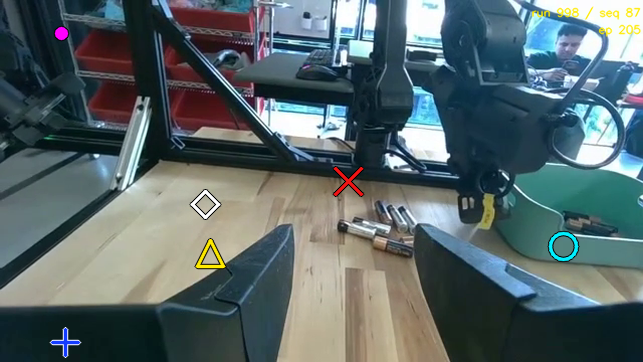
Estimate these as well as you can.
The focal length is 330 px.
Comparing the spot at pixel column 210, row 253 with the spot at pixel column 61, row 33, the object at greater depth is the spot at pixel column 61, row 33.
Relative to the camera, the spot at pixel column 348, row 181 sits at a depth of 54.7 centimetres.
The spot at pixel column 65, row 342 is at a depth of 3.6 centimetres.
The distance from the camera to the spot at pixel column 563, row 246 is 38.2 centimetres.
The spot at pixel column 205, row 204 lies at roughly 44.9 centimetres from the camera.
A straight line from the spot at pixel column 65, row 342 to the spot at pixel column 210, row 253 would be 34.6 centimetres long.
